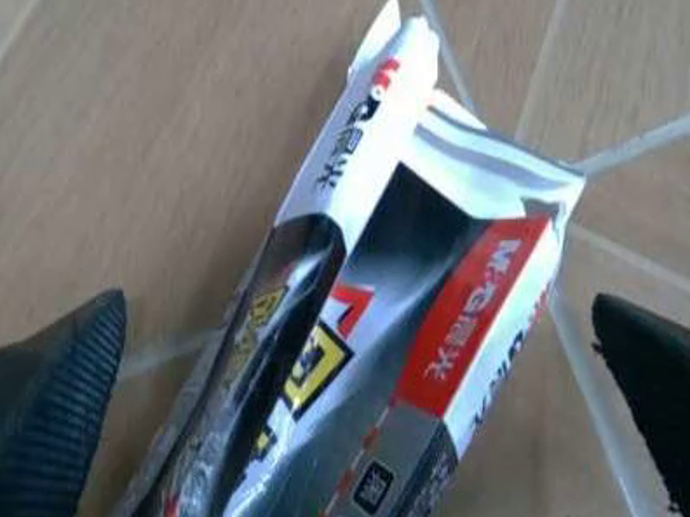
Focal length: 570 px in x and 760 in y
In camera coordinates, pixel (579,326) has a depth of 0.152 m.
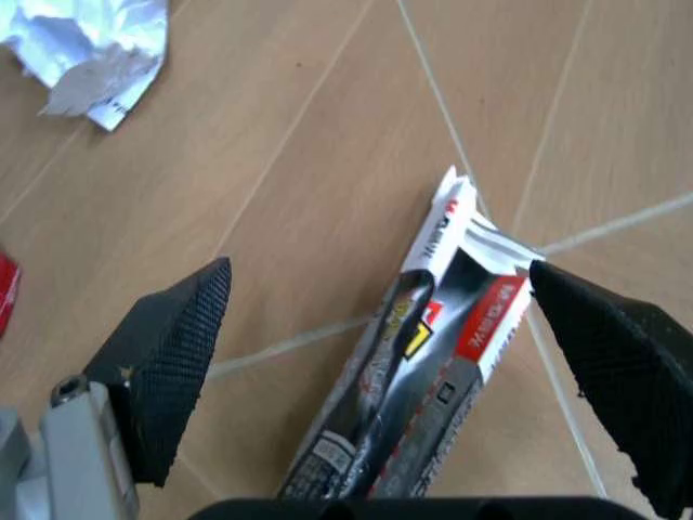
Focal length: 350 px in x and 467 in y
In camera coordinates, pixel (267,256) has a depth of 0.210 m.
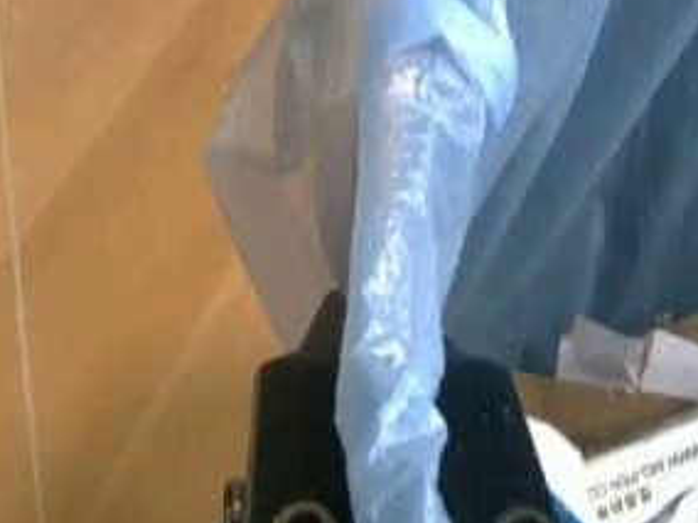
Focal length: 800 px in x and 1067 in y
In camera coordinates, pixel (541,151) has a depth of 0.180 m.
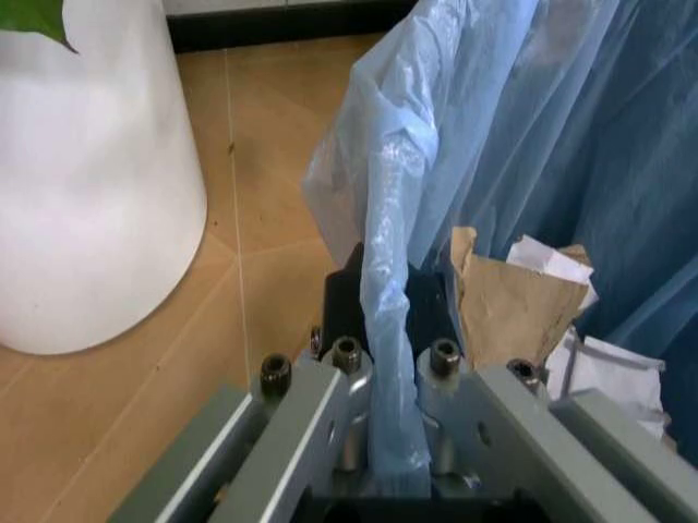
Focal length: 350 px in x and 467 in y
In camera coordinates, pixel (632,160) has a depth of 0.169 m.
